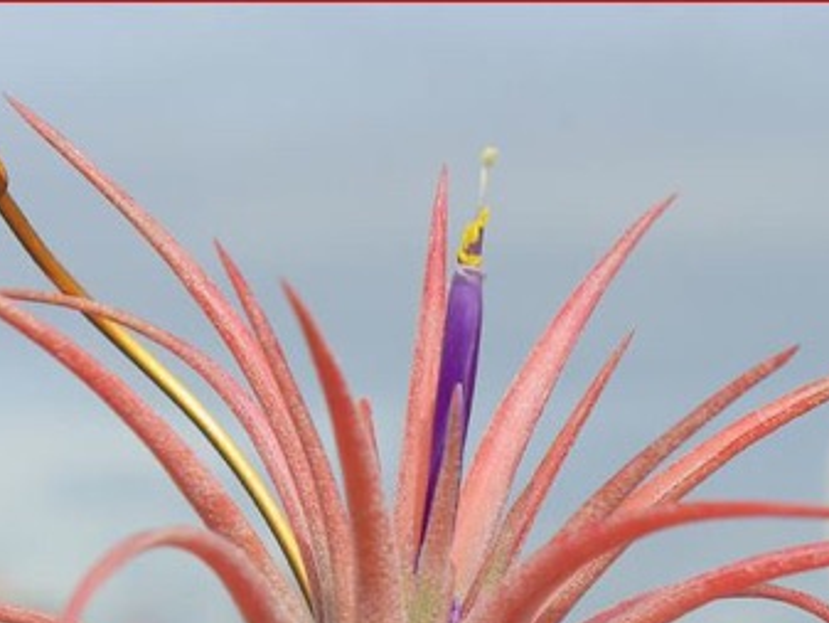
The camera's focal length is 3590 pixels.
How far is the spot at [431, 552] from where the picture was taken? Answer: 37.3 cm
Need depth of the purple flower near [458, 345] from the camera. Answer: 37.6 cm
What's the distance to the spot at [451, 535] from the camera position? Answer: 37.3 cm
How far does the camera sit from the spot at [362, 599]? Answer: 36.3 cm
